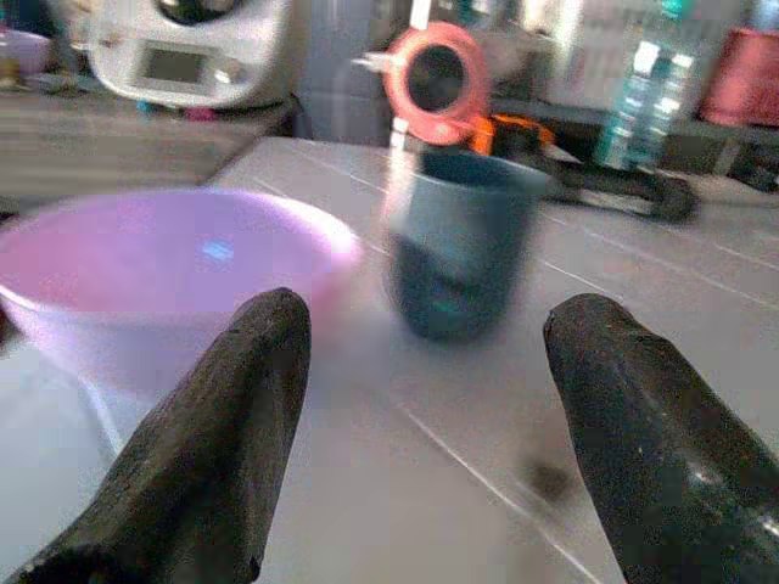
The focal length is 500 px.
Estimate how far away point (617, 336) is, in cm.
7.9
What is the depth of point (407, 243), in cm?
24.4
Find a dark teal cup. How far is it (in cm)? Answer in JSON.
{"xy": [460, 231], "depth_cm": 22.2}
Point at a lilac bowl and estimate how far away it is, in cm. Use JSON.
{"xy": [31, 48], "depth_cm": 82.3}
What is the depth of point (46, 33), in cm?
91.4
